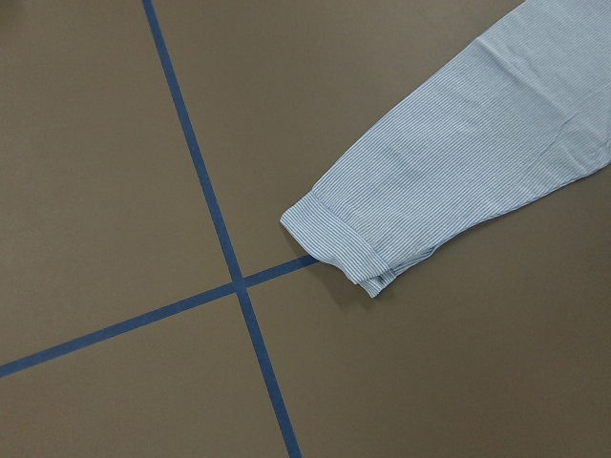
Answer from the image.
Operator: To swap the places of the sleeve seen at x=508, y=124 and the cuff seen at x=331, y=242, which way in the image must the cuff seen at x=331, y=242 move, right or left? Answer in JSON.
Robot: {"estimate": "right"}
Operator: Which way, left or right in the image, would the cuff seen at x=331, y=242 be shoved if the sleeve seen at x=508, y=124 were pushed straight into it? Answer in JSON.
Robot: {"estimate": "left"}
